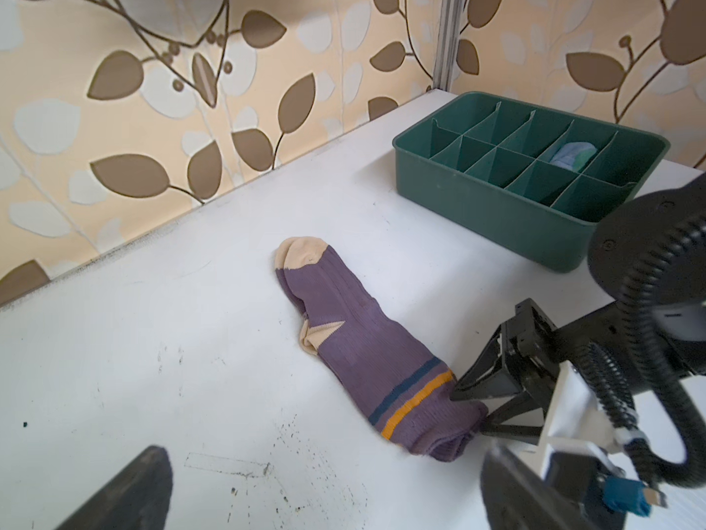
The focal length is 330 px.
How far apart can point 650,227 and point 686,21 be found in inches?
24.44

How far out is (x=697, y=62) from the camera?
572 millimetres

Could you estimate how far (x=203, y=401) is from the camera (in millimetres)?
348

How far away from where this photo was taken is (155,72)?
483mm

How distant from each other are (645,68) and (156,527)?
0.859 m

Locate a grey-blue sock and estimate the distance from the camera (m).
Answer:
(573, 152), 0.517 m

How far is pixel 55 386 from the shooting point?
0.366m

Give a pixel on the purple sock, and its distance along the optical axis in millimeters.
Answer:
(366, 340), 383 millimeters

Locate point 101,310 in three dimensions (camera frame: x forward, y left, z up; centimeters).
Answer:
(44.1, 36.0, -6.1)

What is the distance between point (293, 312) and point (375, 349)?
0.120 m

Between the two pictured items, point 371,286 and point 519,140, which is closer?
point 371,286

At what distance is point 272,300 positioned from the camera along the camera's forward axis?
439 millimetres

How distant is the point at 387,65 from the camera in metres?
0.773

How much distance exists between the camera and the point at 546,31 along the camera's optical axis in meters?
0.703

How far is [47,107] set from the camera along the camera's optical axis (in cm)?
41.7

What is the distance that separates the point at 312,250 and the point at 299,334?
12.7cm

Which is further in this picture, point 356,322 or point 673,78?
point 673,78

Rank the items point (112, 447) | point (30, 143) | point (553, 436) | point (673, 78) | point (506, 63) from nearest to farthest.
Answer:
point (553, 436) → point (112, 447) → point (30, 143) → point (673, 78) → point (506, 63)

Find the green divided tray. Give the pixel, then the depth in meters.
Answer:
(469,195), 0.469 meters

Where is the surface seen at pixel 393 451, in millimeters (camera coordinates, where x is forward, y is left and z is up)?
(312, -37, -165)
